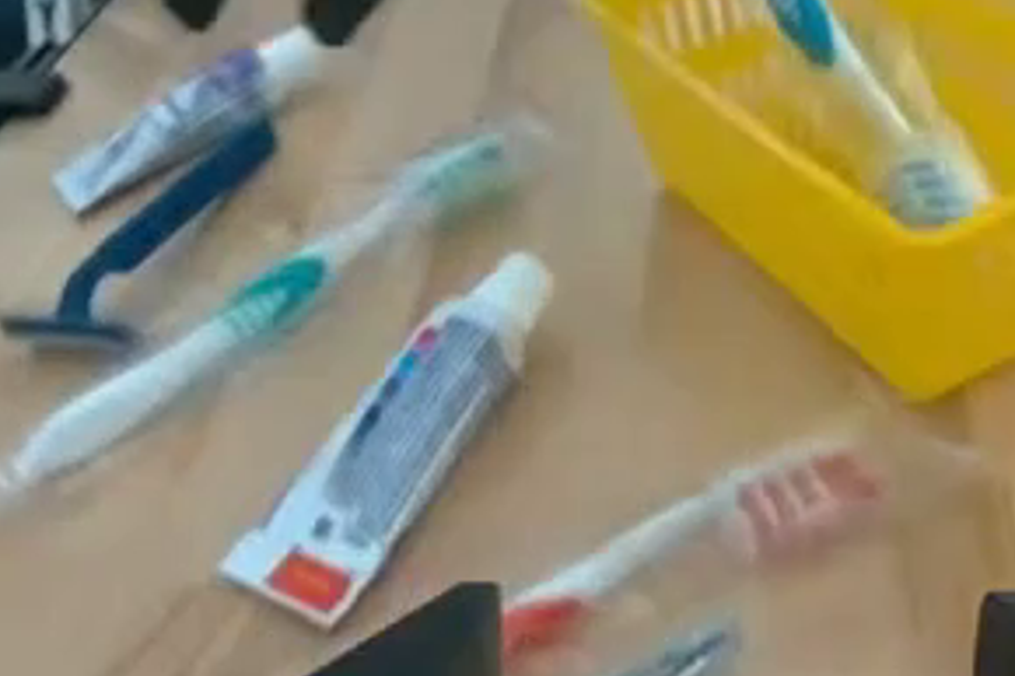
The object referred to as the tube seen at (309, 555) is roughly 10.3cm long.
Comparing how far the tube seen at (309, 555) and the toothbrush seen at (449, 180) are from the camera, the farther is the toothbrush.
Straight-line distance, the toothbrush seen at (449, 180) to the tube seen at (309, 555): 13.3cm.
